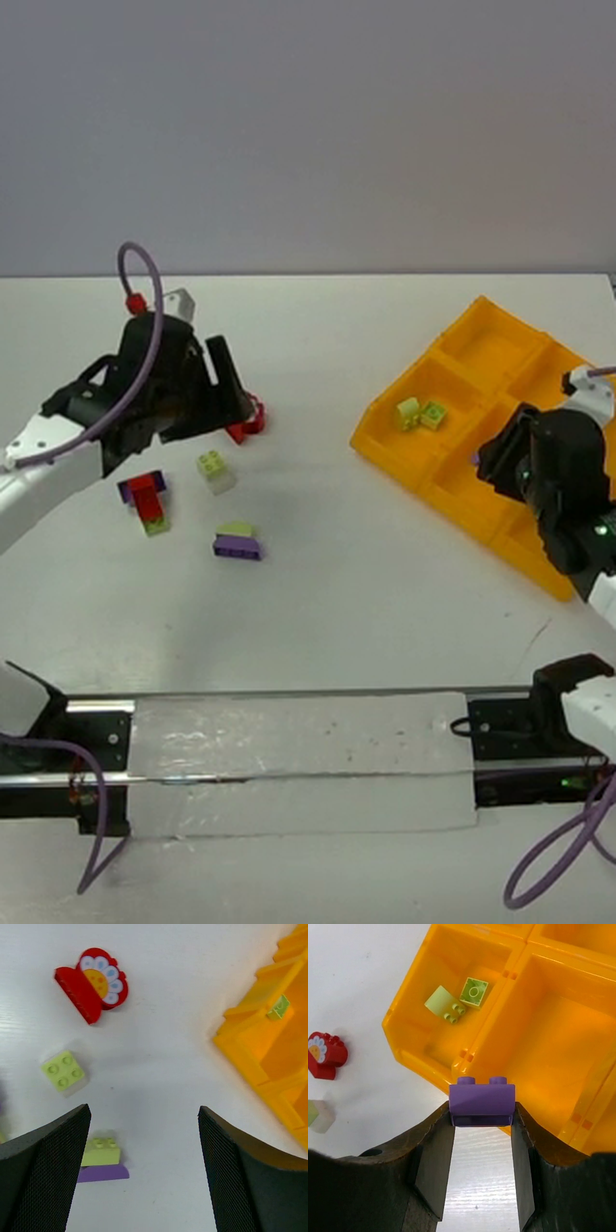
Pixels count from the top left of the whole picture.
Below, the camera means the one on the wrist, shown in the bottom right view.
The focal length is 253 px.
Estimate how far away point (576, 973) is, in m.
0.221
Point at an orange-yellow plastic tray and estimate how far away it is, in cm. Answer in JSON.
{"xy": [413, 1049], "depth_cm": 33.7}
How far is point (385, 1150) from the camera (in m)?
0.077
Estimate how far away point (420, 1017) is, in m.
0.321
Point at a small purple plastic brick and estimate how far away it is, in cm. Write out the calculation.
Location: (482, 1104)
Opposite edges: (449, 1102), (514, 1102)
Apparent size = 514 - 449 = 65 px
Actual size ~ 3.2 cm
Depth = focal length * actual size / apparent size = 253 * 3.2 / 65 = 12.5 cm
